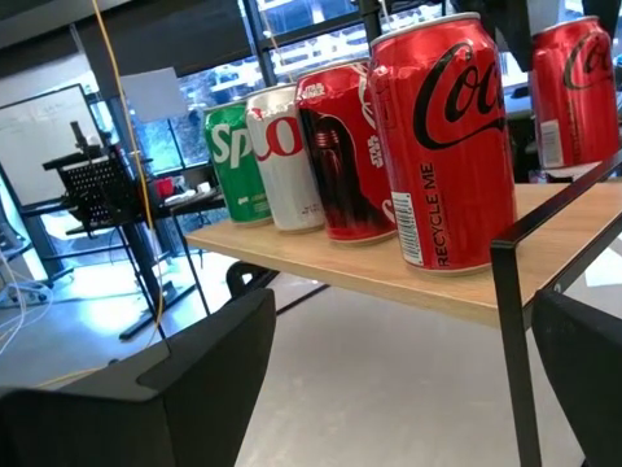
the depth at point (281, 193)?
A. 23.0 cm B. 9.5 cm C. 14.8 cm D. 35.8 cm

D

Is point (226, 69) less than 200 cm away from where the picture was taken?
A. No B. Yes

A

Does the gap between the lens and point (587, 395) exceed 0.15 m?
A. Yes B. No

B

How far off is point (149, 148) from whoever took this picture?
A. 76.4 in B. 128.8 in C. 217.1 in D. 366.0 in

B

